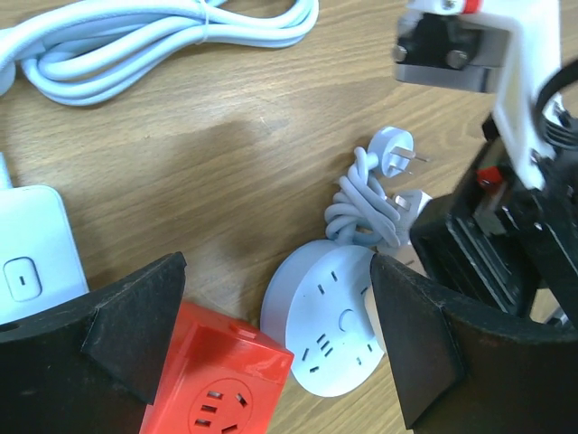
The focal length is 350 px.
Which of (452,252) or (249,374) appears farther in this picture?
(249,374)

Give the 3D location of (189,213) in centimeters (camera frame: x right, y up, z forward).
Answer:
(-6.1, 0.5, 21.1)

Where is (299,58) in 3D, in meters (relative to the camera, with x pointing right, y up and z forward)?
(0.005, 0.115, 0.247)

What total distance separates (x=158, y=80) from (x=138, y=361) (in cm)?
15.7

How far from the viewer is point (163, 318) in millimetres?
128

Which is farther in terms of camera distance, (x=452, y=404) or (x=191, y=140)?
(x=191, y=140)

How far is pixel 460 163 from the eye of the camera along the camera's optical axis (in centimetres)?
34.1

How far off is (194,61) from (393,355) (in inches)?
7.56

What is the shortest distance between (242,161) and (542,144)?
0.161 meters

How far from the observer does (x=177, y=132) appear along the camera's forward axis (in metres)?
0.206

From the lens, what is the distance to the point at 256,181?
0.233m

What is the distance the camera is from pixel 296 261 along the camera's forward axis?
229 mm

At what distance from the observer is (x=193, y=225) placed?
212 mm

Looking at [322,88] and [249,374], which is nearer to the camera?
[249,374]

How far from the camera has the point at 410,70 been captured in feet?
0.410

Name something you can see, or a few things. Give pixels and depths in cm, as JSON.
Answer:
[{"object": "round socket", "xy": [330, 330], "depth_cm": 22.7}, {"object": "white power strip", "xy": [32, 262], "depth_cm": 15.0}, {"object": "red cube socket", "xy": [217, 384], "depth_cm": 15.9}]

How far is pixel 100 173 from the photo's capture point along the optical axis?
0.613ft

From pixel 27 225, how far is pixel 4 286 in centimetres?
2.6
